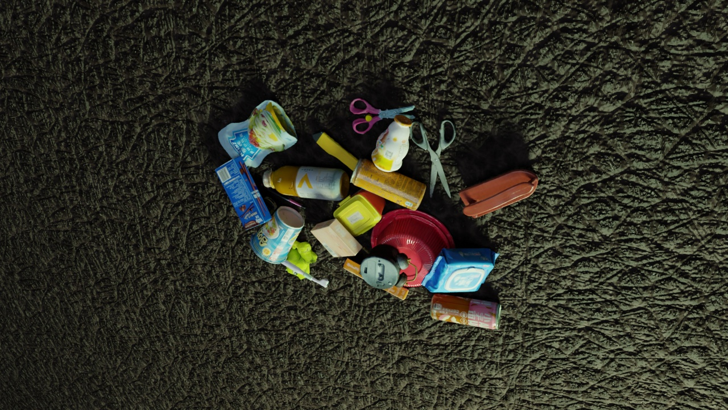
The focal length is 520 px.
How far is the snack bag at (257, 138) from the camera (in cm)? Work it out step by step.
Edge pixels: (229, 156), (288, 117)
True span across the view ≈ 15.3 cm
Apparent span = sqrt((288 - 229)^2 + (156 - 117)^2) = 71 px
Depth = focal length * true span / apparent span = 520 * 15.3 / 71 = 112.1 cm
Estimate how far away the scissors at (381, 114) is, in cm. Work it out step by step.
Edge pixels: (351, 101), (413, 109)
True span across the view ≈ 11.9 cm
Apparent span = sqrt((413 - 351)^2 + (109 - 101)^2) = 63 px
Depth = focal length * true span / apparent span = 520 * 11.9 / 63 = 98.2 cm
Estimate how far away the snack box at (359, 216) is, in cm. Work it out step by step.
Edge pixels: (383, 198), (349, 232)
True span across the view ≈ 10.0 cm
Apparent span = sqrt((383 - 349)^2 + (232 - 198)^2) = 48 px
Depth = focal length * true span / apparent span = 520 * 10.0 / 48 = 108.3 cm
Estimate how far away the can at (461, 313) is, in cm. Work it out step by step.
Edge pixels: (430, 305), (500, 316)
True span across the view ≈ 15.4 cm
Apparent span = sqrt((500 - 430)^2 + (316 - 305)^2) = 71 px
Depth = focal length * true span / apparent span = 520 * 15.4 / 71 = 112.8 cm
